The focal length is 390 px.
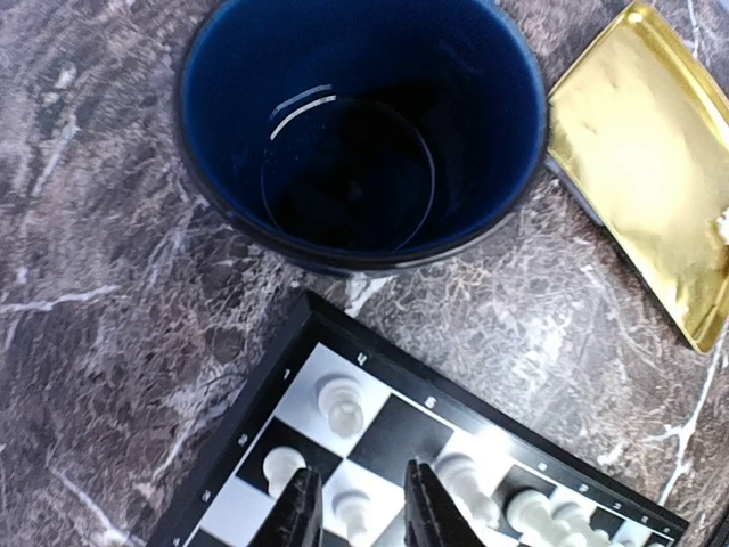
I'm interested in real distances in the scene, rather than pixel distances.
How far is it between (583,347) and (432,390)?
8.6cm

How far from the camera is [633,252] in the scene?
16.9 centimetres

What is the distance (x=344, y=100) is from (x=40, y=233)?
0.525 feet

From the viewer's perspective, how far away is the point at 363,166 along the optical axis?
0.514ft

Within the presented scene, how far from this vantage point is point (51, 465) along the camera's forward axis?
14.2 cm

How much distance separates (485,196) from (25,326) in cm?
20.9

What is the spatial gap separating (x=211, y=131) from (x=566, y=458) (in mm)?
185

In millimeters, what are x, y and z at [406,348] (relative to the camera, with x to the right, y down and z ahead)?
(21, 30, 159)

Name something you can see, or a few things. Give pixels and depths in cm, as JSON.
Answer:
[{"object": "white pawn", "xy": [349, 515], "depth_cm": 13.3}, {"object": "cup", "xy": [359, 114], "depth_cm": 15.5}]

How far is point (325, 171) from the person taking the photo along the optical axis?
0.510 feet

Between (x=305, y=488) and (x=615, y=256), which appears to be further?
(x=615, y=256)

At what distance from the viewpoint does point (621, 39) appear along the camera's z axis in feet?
0.591

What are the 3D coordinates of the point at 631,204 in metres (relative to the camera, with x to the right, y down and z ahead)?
(0.148, -0.038, 0.171)

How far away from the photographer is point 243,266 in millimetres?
157

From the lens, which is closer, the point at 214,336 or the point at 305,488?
the point at 305,488

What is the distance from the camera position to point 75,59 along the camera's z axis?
0.156 meters

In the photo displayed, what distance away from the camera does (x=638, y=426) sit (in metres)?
0.165

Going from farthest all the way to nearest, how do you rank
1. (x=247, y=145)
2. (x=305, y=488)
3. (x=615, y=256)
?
1. (x=615, y=256)
2. (x=247, y=145)
3. (x=305, y=488)
